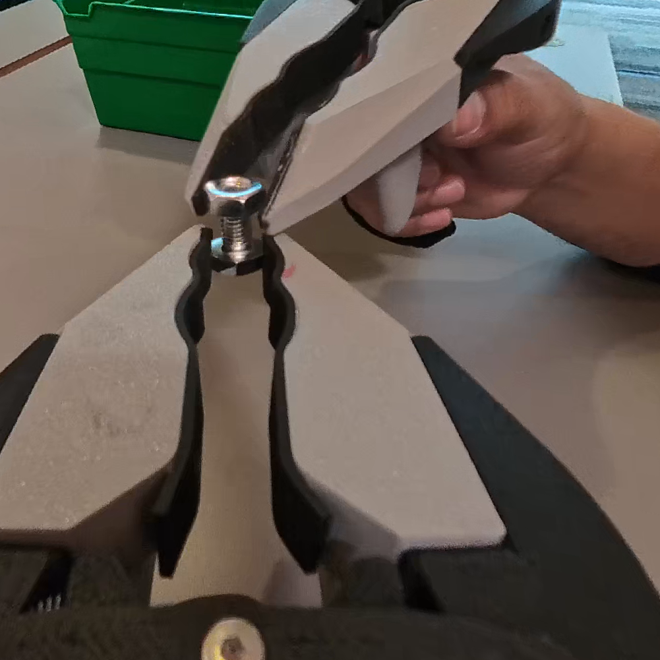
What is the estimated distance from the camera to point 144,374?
8.4 centimetres

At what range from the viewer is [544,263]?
0.339m

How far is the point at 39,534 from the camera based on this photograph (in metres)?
0.061

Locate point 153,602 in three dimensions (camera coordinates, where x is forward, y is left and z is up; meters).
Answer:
(0.184, 0.062, -0.093)

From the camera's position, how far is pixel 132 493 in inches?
2.62

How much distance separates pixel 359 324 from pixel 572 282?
265mm

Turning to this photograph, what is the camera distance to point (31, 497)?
6.4 cm

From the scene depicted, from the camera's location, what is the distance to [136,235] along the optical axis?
322mm

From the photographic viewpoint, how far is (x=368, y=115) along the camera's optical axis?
129 millimetres

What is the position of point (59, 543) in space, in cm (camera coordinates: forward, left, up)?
(6.1, 3.2, -2.5)

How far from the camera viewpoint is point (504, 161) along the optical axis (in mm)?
235

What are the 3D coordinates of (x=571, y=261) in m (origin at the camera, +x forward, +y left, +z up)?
(0.343, -0.140, 0.044)

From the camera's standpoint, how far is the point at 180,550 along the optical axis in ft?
0.622
